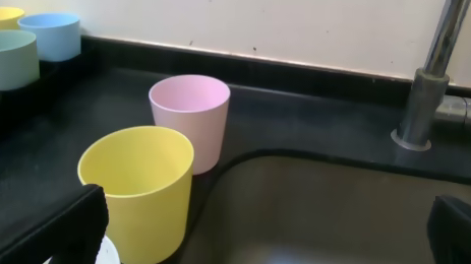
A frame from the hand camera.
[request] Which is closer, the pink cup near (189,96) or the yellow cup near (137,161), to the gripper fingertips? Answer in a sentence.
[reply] The fingertips lie closer to one of the pink cup near (189,96) and the yellow cup near (137,161): the yellow cup.
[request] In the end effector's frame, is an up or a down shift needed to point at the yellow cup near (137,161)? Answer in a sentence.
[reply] In the gripper's own frame, pointing straight at the yellow cup near (137,161) requires the gripper to move down.
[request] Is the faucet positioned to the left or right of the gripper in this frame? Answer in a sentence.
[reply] With the gripper as reference, the faucet sits to the right.
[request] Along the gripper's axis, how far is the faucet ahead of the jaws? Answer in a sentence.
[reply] The axial distance from the jaws to the faucet is 25.5 cm.
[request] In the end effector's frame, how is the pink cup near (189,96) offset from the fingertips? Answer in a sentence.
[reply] Using the gripper's own axes, the move from the fingertips to the pink cup near (189,96) is 9.1 cm to the left, 9.7 cm down and 23.5 cm forward.
